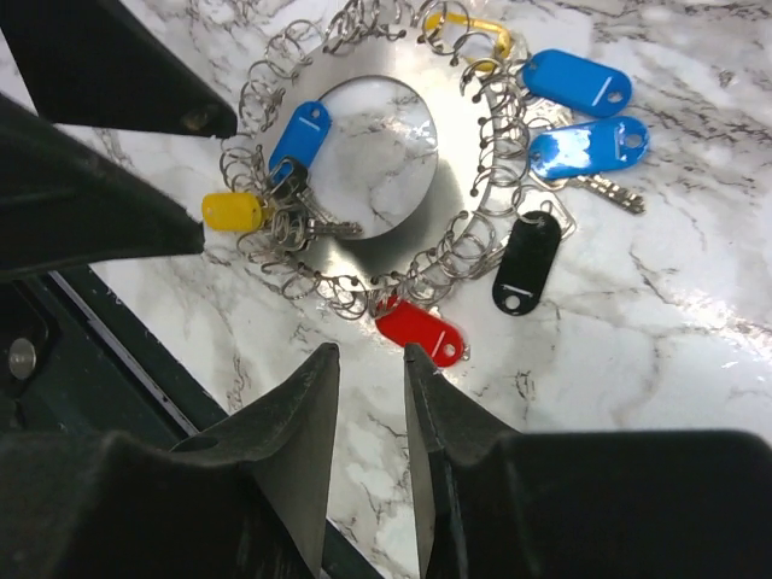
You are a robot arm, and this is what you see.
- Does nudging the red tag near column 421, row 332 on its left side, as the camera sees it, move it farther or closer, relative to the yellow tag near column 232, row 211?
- farther
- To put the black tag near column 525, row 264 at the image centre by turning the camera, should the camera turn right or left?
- right
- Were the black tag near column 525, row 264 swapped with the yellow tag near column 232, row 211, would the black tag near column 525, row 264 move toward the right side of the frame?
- no
